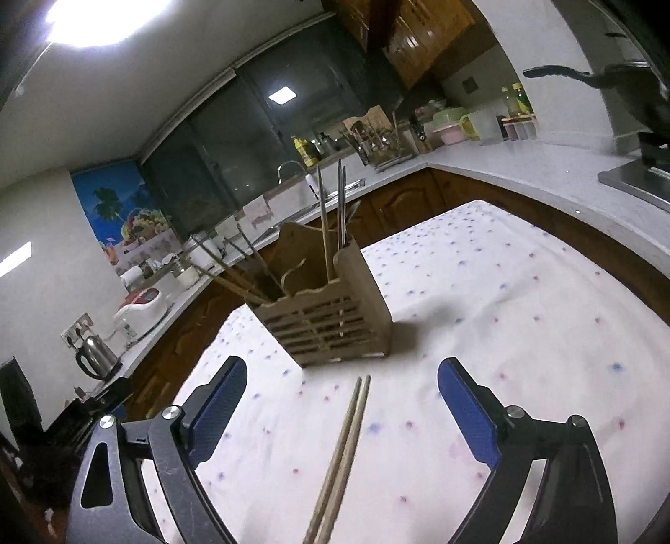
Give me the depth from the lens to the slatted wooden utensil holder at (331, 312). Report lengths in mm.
289 millimetres
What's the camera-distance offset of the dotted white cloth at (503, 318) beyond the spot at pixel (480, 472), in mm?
111 millimetres
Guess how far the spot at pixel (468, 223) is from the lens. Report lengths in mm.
475 millimetres
